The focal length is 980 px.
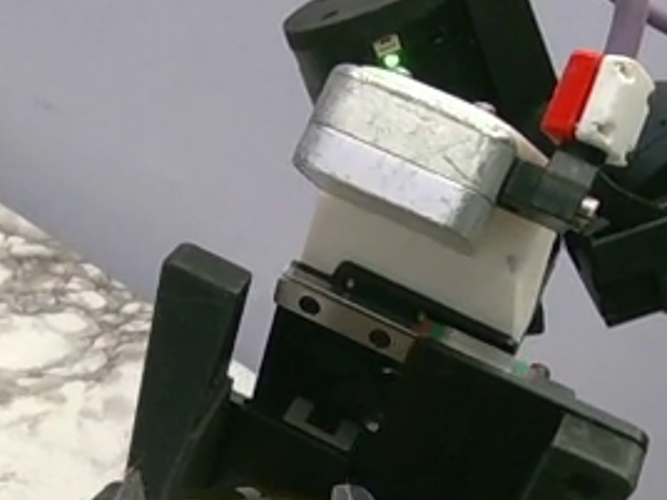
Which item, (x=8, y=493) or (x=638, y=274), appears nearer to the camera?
(x=638, y=274)

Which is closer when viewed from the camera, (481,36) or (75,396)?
(481,36)

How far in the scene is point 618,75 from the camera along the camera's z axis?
214 millimetres

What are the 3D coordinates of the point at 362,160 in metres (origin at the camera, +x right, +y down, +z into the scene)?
(0.006, -0.018, 0.210)

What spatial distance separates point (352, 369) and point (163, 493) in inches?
2.40

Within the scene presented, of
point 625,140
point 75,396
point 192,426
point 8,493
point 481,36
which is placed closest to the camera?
point 625,140

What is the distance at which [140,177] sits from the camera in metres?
0.786

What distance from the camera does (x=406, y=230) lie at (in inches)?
9.45

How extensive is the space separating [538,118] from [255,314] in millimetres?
496

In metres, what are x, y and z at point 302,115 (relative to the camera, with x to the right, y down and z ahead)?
(-0.024, -0.096, 0.732)

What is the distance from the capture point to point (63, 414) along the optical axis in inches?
23.41

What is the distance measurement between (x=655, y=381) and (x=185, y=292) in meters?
0.543

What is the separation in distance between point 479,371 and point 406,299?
27 millimetres

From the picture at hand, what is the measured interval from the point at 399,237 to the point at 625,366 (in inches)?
20.18

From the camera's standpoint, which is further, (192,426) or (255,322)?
(255,322)

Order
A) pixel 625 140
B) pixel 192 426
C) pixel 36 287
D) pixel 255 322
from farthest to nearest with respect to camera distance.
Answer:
1. pixel 255 322
2. pixel 36 287
3. pixel 192 426
4. pixel 625 140

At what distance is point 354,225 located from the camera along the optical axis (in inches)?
9.69

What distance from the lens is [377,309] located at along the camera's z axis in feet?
0.821

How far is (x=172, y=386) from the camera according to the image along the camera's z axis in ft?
0.810

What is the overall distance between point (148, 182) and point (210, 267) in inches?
22.04

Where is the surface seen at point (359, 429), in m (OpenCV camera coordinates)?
(0.007, 0.050, 0.271)

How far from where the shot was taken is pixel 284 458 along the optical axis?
0.271m

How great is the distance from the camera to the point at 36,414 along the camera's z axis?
583 millimetres
